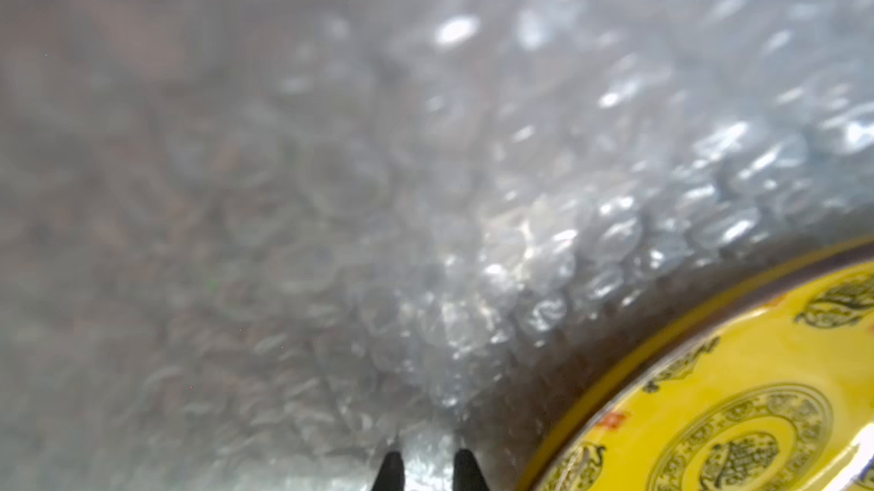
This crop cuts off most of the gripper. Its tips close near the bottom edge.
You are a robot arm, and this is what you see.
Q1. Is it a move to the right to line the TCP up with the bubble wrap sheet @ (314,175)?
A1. no

